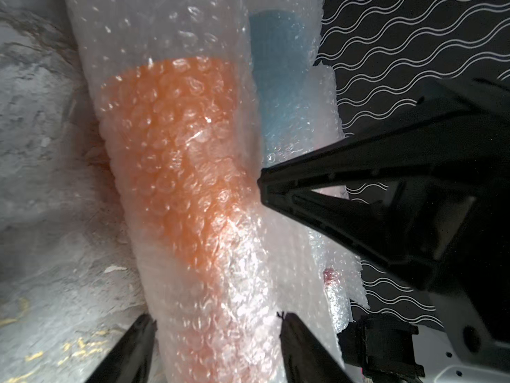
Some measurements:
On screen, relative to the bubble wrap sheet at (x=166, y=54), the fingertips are lower.
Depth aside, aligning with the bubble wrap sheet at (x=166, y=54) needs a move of 0.03 m left and 0.10 m up.
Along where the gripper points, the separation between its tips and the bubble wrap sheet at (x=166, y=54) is 0.06 m.
